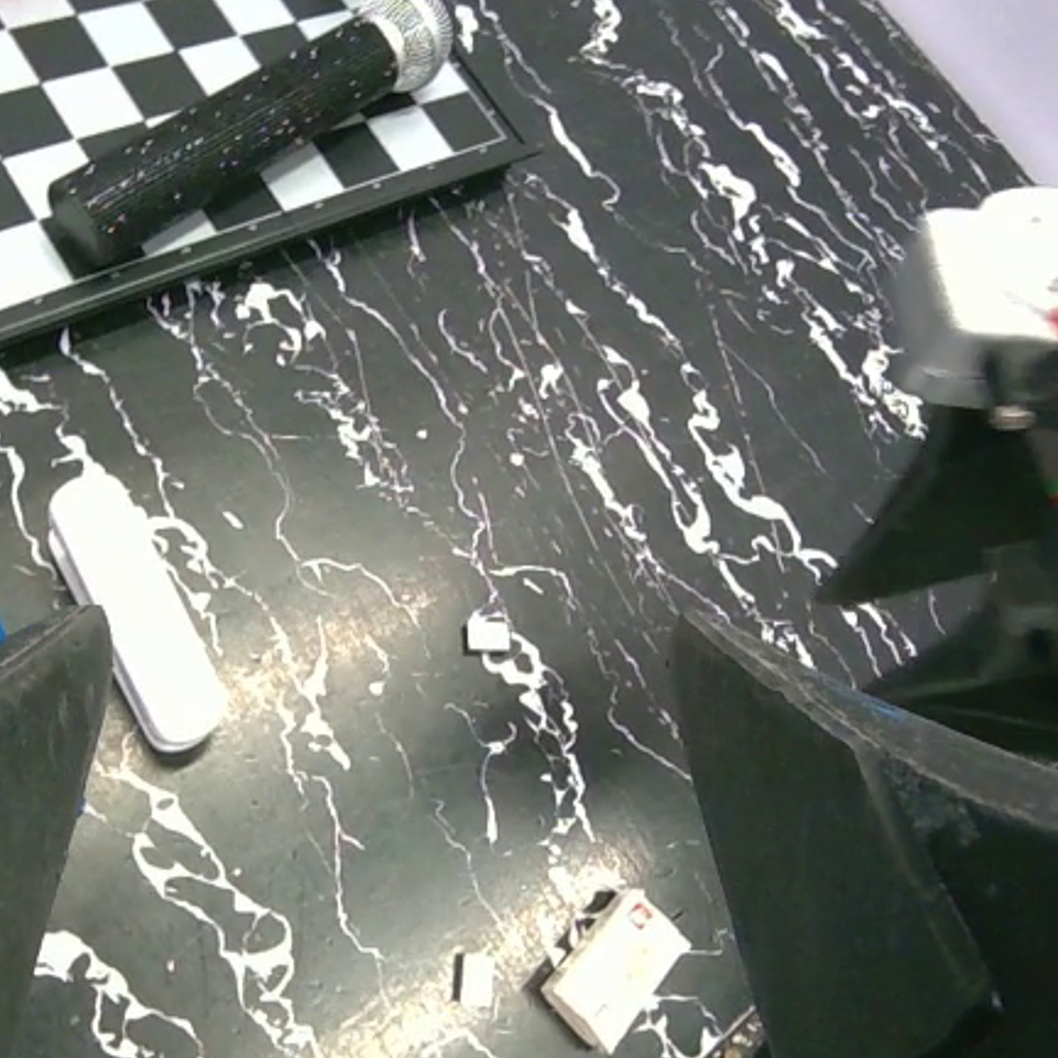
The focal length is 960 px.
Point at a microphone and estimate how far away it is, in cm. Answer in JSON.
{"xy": [177, 165], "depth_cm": 41.7}
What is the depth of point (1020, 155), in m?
0.695
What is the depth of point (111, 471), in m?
0.411
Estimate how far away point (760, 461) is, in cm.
51.5
